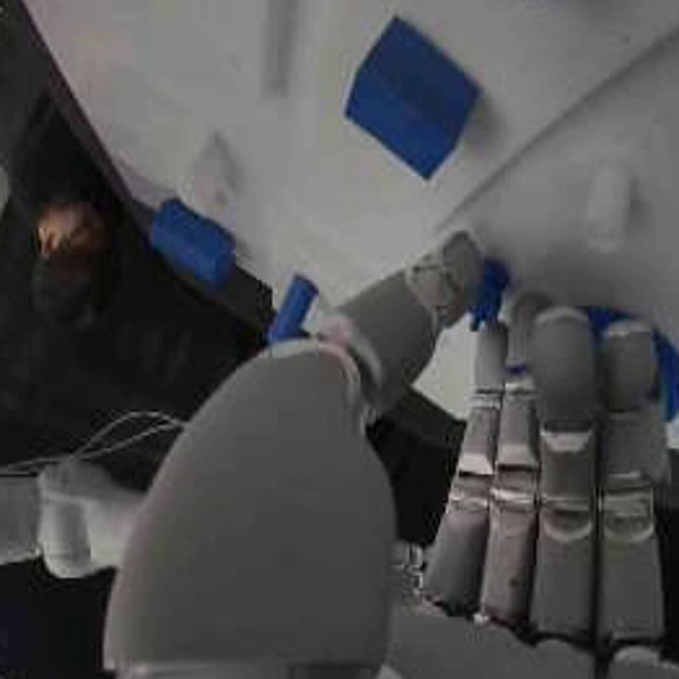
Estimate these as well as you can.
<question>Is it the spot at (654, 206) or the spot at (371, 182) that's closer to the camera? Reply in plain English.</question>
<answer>I'd say the spot at (654, 206).</answer>
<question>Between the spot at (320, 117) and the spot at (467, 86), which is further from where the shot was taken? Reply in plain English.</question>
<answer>The spot at (320, 117) is further.</answer>
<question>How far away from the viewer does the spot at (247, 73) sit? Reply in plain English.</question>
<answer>Roughly 10.9 cm from the viewpoint.</answer>
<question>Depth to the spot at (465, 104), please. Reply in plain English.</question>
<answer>That's 6.7 cm.</answer>
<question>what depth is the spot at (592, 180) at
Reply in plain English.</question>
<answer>About 7.1 cm from the camera.</answer>
